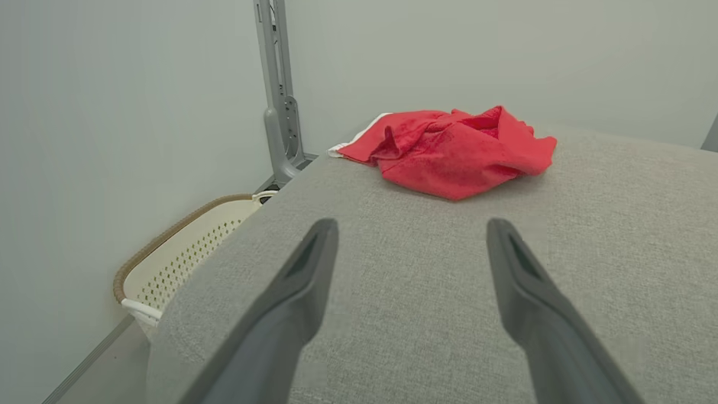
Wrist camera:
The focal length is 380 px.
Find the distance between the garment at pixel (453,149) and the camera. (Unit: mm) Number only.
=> 322
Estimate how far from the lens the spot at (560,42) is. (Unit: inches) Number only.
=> 28.2
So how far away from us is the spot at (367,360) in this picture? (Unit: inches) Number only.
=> 9.0
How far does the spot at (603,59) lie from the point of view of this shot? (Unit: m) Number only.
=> 0.698
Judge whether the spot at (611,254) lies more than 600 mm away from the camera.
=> No
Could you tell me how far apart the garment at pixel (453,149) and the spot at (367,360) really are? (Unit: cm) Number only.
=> 18.9
